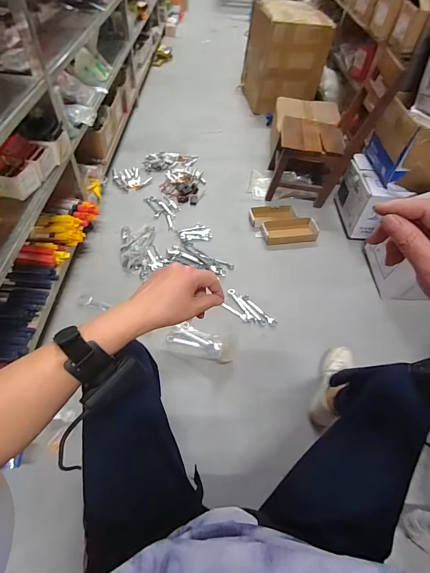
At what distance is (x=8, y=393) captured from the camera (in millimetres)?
276

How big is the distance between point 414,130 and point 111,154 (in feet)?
4.04

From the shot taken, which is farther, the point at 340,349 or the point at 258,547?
the point at 340,349

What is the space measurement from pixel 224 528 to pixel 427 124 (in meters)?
1.29

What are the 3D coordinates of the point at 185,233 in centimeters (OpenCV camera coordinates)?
(-11.7, -21.4, 127.8)

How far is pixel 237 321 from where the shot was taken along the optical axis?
1050 mm

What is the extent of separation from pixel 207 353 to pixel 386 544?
0.59 m

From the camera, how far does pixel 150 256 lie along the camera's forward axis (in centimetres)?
120.7

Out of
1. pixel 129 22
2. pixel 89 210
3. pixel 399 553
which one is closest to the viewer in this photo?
pixel 399 553

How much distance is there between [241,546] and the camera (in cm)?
28.4

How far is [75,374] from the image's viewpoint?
30.5 cm

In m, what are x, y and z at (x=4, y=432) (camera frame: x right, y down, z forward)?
(-0.177, 0.123, 0.270)

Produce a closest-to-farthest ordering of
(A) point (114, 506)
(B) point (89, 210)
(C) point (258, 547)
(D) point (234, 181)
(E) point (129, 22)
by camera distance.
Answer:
(C) point (258, 547) < (A) point (114, 506) < (B) point (89, 210) < (D) point (234, 181) < (E) point (129, 22)

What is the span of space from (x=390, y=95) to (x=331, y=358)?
942 millimetres

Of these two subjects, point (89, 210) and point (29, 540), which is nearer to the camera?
point (29, 540)

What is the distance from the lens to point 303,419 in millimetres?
872

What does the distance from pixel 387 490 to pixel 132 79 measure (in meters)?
2.14

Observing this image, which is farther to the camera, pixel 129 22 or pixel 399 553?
pixel 129 22

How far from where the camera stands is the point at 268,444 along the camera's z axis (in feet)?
2.68

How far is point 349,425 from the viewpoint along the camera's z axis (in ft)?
1.75

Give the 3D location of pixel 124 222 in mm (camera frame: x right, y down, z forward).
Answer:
(-374, -265, 1313)

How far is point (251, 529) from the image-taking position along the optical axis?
0.35 meters

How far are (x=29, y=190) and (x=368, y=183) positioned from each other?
116.2cm
